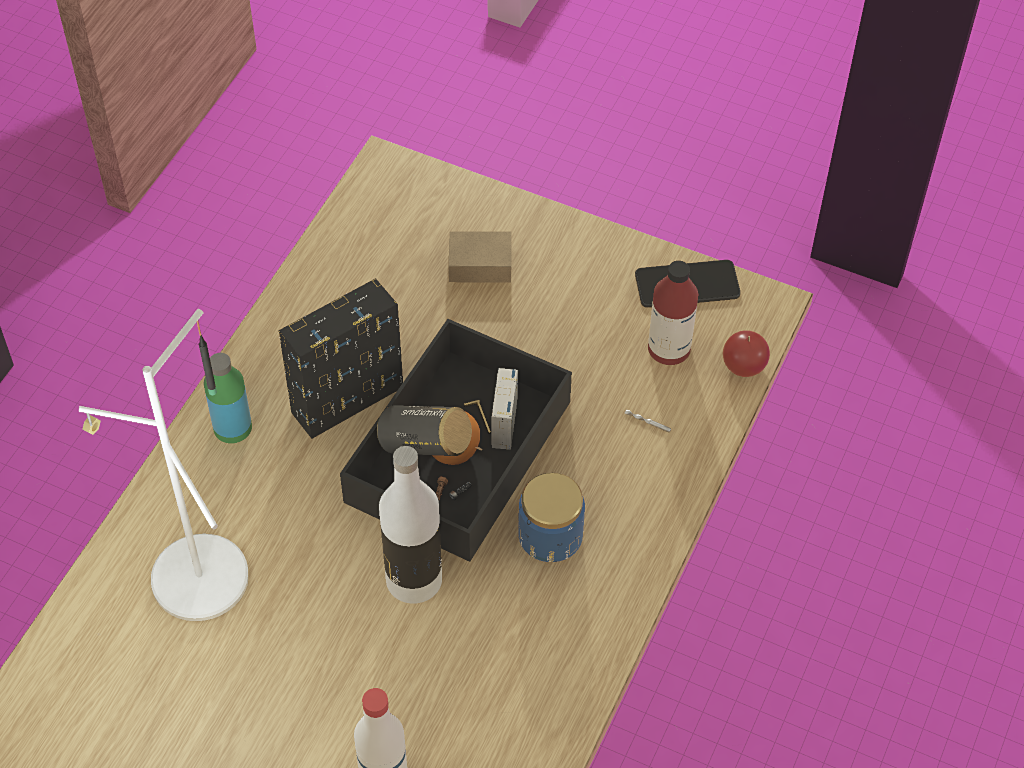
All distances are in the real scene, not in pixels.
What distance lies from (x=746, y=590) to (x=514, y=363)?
1.00 metres

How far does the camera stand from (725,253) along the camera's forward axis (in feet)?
13.06

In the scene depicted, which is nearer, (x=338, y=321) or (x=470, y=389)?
(x=338, y=321)

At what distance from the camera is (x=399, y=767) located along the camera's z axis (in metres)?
2.31

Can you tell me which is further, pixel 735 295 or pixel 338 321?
pixel 735 295

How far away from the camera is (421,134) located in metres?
4.17

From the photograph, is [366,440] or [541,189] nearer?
[366,440]

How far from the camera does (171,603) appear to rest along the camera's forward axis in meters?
2.52

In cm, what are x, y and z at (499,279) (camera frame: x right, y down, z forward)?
(-1.9, -15.7, 285.0)

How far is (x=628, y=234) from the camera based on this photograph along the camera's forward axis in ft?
9.56

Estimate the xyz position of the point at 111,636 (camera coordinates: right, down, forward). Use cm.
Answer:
(-52.9, 33.4, 250.6)

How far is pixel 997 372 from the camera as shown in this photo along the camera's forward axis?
380.8 centimetres

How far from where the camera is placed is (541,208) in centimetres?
294.2

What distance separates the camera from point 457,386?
274.1 centimetres

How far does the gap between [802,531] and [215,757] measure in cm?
151.4

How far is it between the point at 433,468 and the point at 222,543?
311 millimetres

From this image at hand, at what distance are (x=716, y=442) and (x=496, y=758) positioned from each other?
57.4cm
